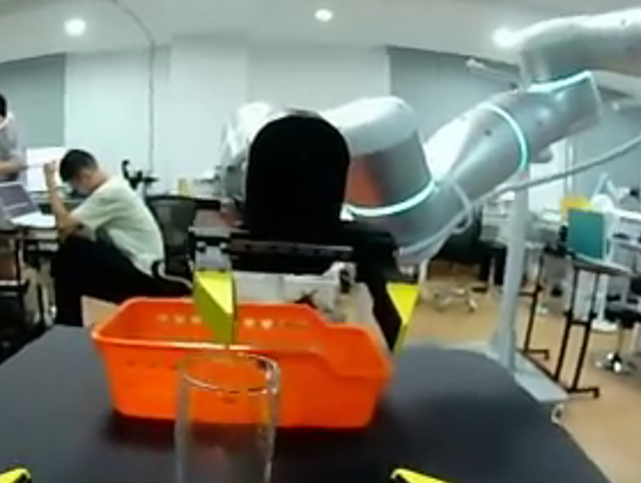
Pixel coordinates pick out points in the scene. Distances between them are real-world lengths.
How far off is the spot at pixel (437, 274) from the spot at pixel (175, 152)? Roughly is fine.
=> Roughly 3.1 m.
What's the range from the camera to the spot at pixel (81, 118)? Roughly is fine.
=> Roughly 5.1 m.
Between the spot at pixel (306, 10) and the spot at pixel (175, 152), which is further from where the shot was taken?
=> The spot at pixel (175, 152).
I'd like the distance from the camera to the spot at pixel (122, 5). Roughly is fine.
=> Roughly 3.7 m.
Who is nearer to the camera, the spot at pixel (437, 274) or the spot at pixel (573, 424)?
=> The spot at pixel (573, 424).
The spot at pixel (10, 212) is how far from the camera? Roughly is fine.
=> Roughly 2.2 m.
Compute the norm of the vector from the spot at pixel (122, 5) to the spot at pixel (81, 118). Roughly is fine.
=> Roughly 1.9 m.
